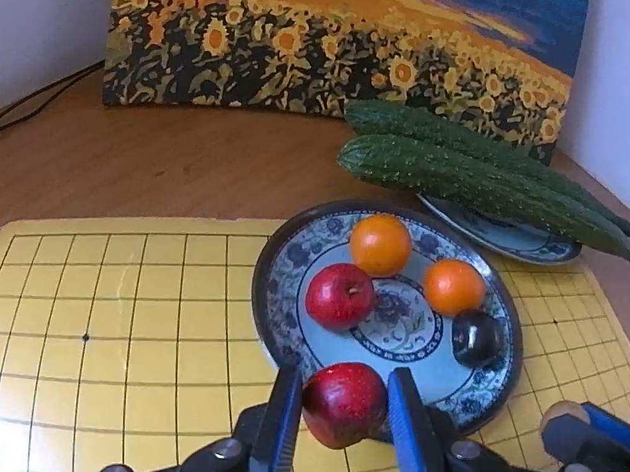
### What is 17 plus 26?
17 plus 26 is 43.

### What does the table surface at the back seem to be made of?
It seems to be made of wood or a wood-like material.

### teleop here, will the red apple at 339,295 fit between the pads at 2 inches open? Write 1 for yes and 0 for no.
1

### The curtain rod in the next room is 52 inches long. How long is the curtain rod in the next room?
The curtain rod is 52 inches long.

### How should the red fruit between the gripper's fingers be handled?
Grip it gently to avoid bruising.

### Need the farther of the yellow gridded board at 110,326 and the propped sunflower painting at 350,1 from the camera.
the propped sunflower painting

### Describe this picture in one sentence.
A gripper reaches toward fruit on a patterned plate set on a yellow gridded board, with two long green vegetables on another plate and a sunflower picture behind.

